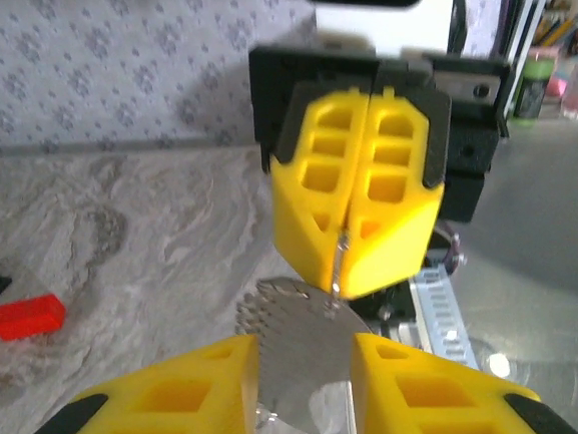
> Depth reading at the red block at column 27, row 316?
I'd estimate 42.3 cm.
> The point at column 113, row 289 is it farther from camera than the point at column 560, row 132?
No
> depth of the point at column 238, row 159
That's 64.9 cm.
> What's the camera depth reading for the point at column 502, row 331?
I'd say 40.5 cm.
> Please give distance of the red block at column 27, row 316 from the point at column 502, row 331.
50.2 cm
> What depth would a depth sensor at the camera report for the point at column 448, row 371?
Approximately 7.1 cm.
